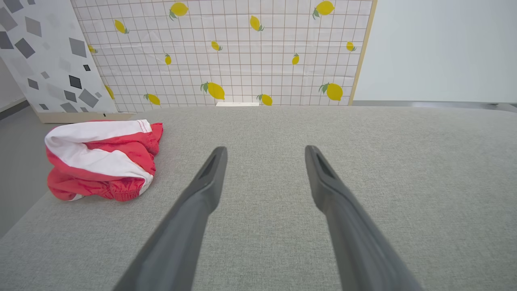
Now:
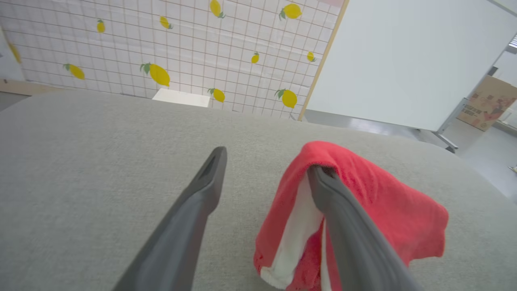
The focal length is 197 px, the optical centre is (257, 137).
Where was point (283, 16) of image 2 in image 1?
[317, 14]
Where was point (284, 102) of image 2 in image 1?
[329, 96]
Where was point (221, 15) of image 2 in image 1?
[260, 28]
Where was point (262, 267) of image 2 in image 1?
hidden
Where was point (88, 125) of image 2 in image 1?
[179, 127]
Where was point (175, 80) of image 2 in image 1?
[229, 93]
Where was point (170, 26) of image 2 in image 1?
[220, 48]
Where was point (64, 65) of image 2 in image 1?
[144, 95]
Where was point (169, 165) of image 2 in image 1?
[241, 146]
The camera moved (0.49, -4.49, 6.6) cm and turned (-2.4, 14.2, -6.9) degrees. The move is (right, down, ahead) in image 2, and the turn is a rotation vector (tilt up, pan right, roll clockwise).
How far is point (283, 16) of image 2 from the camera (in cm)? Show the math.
Same point in image 1: (317, 14)
Lens distortion: small
Corrected for the turn = (317, 14) rotated by (2.4, -14.2, 6.9) degrees = (282, 14)
Disparity in y = 14 - 16 = -2 px, too small to triangulate
Depth ≈ 74.0 cm
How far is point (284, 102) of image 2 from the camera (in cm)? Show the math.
Same point in image 1: (329, 96)
Lens distortion: small
Corrected for the turn = (329, 96) rotated by (2.4, -14.2, 6.9) degrees = (282, 96)
Disparity in y = 96 - 102 = -6 px, too small to triangulate
Depth ≈ 96.1 cm
